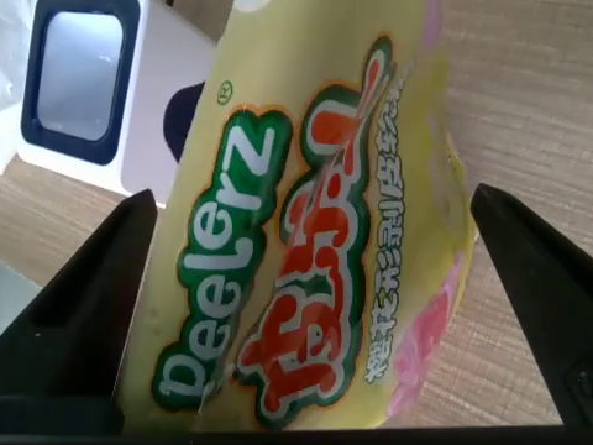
the surface at (x=124, y=122) camera depth: 194 millimetres
the surface at (x=571, y=127) camera distance: 174 millimetres
estimated 3D distance, the surface at (x=551, y=84) to the surface at (x=124, y=122): 197 millimetres
the surface at (x=520, y=85) z-depth: 182 millimetres
the surface at (x=167, y=58) distance from viewpoint: 207 millimetres
the surface at (x=494, y=371) distance from the surface at (x=78, y=142): 227 millimetres
the surface at (x=494, y=371) range from camera: 178 millimetres
